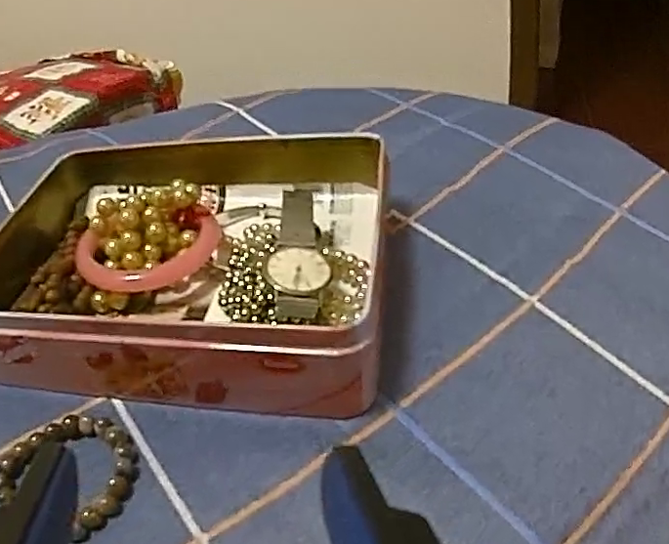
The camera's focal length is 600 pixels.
real distance the point at (350, 299) to the point at (633, 37) (inches):
110.8
real distance the point at (26, 71) to the point at (339, 203) (inches):
21.9
real distance the point at (481, 348) to the point at (550, 237) (inches):
3.5
camera range to the point at (63, 107) (inches):
21.0
the point at (481, 348) range from camera (inches):
10.2
excess range of the point at (26, 71) relative to the point at (339, 203) (inches):
12.9
the point at (350, 299) depth estimate (inches):
10.6
